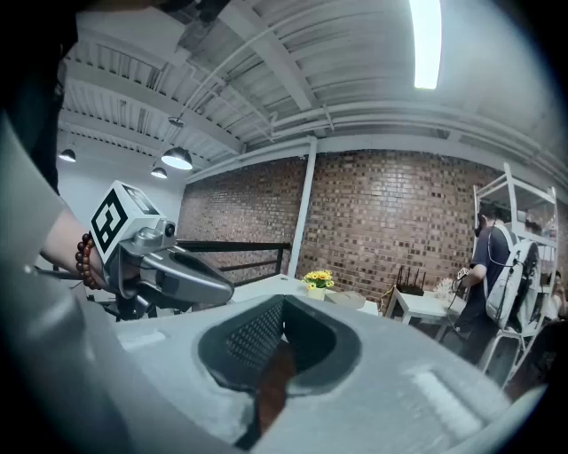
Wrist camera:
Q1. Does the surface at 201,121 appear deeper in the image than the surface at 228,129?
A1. No

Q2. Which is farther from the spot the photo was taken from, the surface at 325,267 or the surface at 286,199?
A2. The surface at 286,199

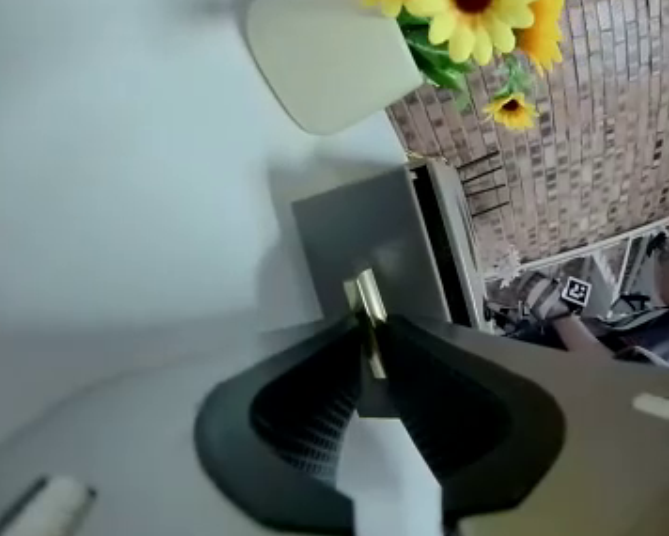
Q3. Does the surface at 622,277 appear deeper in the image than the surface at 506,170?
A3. Yes

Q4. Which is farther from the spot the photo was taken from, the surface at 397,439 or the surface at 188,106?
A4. The surface at 397,439

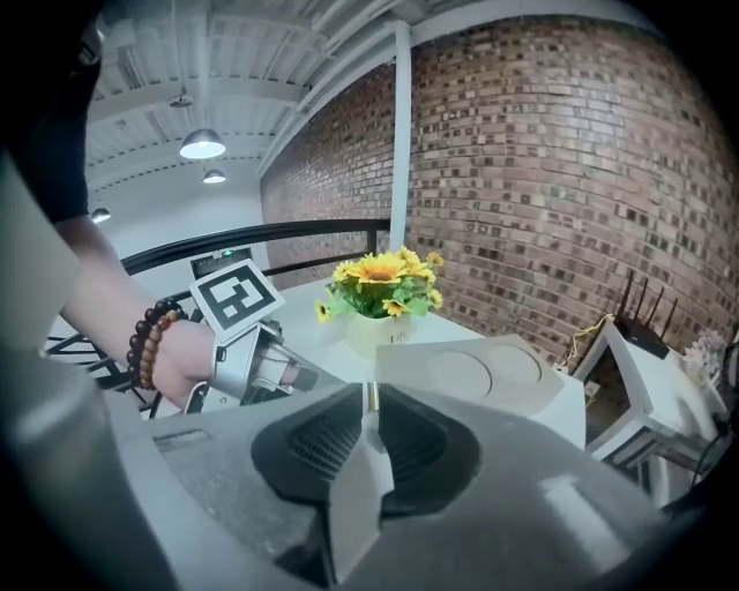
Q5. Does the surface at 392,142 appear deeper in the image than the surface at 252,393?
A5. Yes

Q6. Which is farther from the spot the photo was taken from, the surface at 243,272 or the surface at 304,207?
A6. The surface at 304,207

